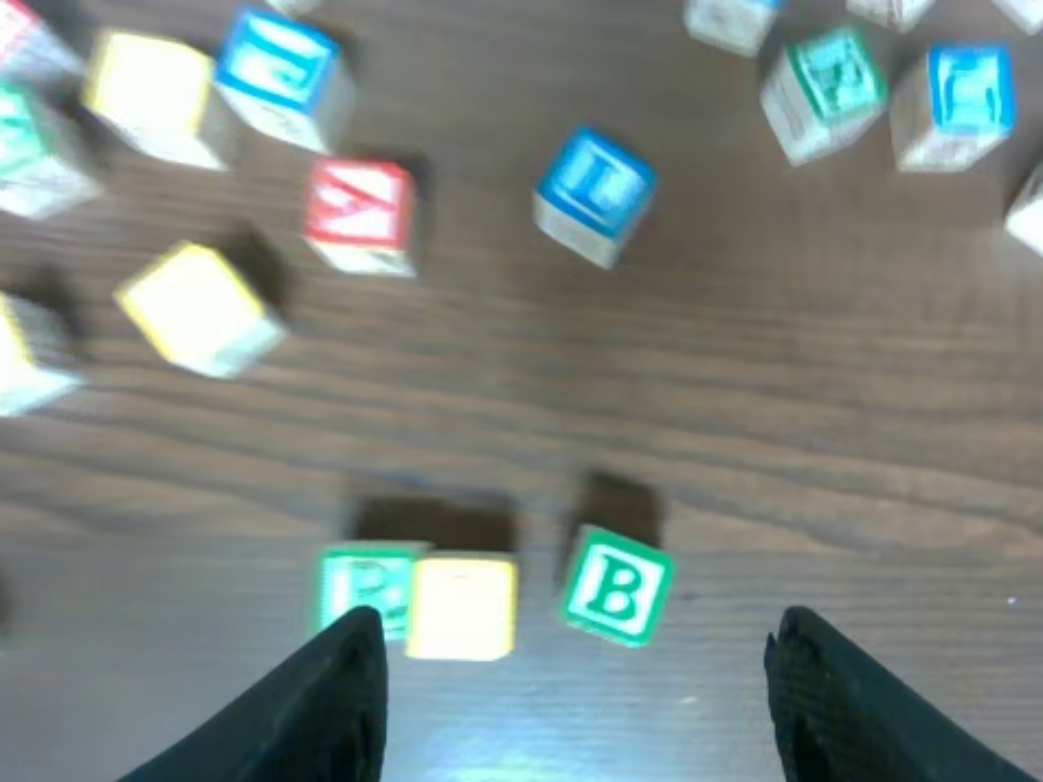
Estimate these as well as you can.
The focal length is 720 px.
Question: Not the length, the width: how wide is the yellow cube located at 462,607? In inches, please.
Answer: 1.3 in

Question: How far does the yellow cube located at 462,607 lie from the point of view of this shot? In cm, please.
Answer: 22.3 cm

